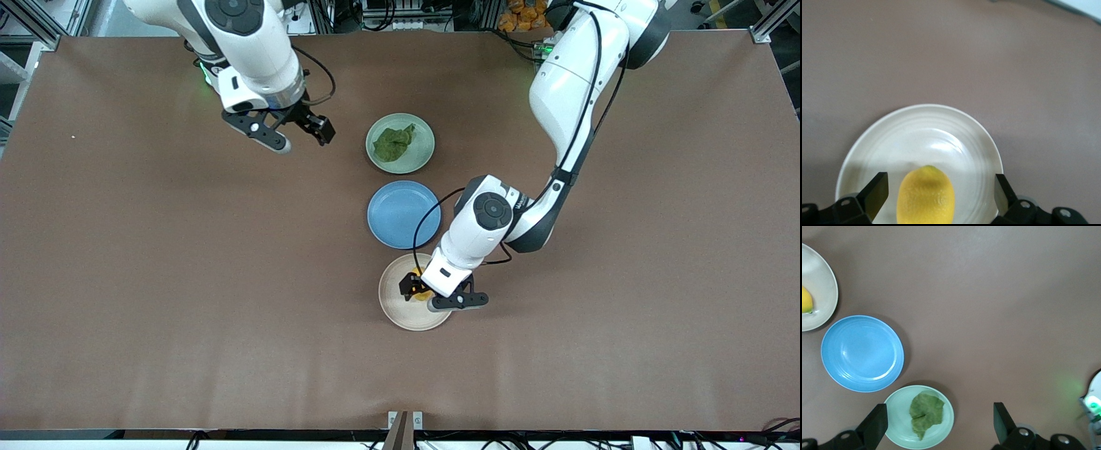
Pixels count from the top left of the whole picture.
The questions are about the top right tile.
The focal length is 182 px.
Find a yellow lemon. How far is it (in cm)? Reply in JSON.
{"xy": [925, 196], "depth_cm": 17.0}
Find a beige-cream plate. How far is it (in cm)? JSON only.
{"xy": [942, 131], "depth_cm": 23.7}
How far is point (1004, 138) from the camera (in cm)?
27.5
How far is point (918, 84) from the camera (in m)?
0.239
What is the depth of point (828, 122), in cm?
20.3
